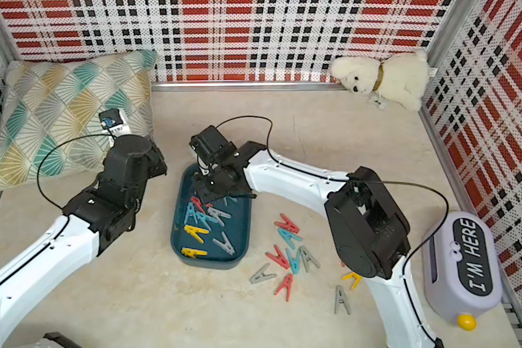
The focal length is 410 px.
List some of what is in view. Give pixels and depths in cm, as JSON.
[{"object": "white plush dog", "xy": [403, 81], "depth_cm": 115.9}, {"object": "teal clothespin", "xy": [295, 264], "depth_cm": 89.3}, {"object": "red clothespin bottom", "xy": [288, 282], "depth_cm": 86.5}, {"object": "teal clothespin", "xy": [288, 238], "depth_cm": 93.0}, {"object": "red clothespin", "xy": [287, 223], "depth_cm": 95.3}]
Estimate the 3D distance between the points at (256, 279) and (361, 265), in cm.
34.9
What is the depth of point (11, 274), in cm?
47.5
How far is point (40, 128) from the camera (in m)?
0.939
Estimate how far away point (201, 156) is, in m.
0.811
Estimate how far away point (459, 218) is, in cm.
84.7
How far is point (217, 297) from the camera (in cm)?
85.9
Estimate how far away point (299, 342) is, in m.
0.806
